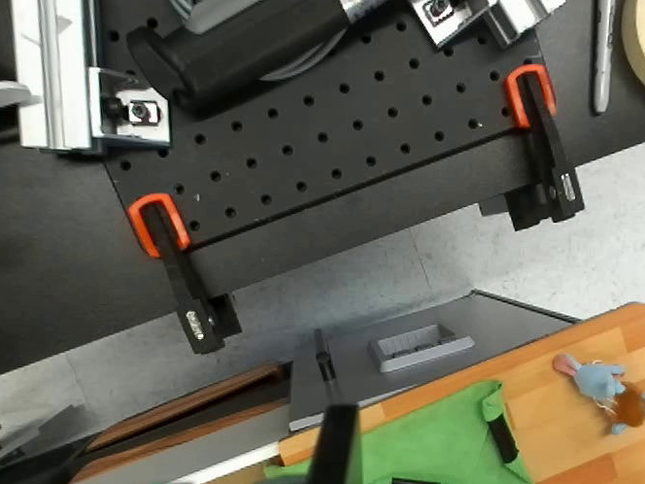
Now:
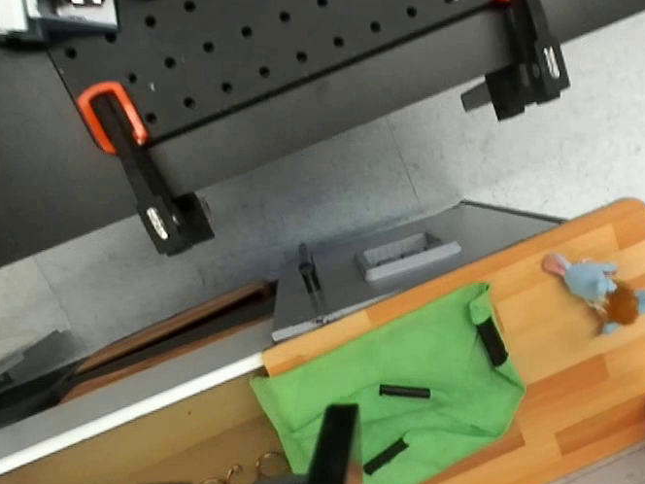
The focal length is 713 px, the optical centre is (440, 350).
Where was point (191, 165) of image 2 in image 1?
[228, 268]
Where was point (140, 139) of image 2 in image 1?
[183, 245]
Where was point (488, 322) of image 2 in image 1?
[499, 419]
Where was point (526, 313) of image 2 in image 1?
[537, 411]
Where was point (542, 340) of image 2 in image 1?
[552, 438]
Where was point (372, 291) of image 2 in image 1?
[387, 383]
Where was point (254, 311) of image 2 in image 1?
[268, 393]
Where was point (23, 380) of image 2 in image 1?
[35, 453]
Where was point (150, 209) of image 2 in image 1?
[189, 312]
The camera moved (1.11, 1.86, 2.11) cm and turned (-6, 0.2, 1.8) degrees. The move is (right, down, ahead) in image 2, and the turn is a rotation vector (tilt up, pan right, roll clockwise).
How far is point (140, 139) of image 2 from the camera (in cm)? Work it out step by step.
In image 1: (183, 245)
Lens distortion: small
With the camera's turn undone = (183, 245) rotated by (6, -0.2, -1.8) degrees = (170, 175)
Shift in y = 175 - 139 = 36 px
Pixels from centre = 175 - 350 = -175 px
Depth = (focal length × move down - pixels from centre × move ahead) / shift = (713 × 1.86 - (-175) × 2.11) / 36 = (1326.18 - (-369.25)) / 36 = 1695.43 / 36 = 47.1 cm
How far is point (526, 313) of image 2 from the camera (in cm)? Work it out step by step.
In image 1: (537, 411)
Lens distortion: small
With the camera's turn undone = (537, 411) rotated by (6, -0.2, -1.8) degrees = (535, 333)
Shift in y = 333 - 313 = 20 px
Pixels from centre = 333 - 350 = -17 px
Depth = (focal length × move down - pixels from centre × move ahead) / shift = (713 × 1.86 - (-17) × 2.11) / 20 = (1326.18 - (-35.87)) / 20 = 1362.05 / 20 = 68.1 cm
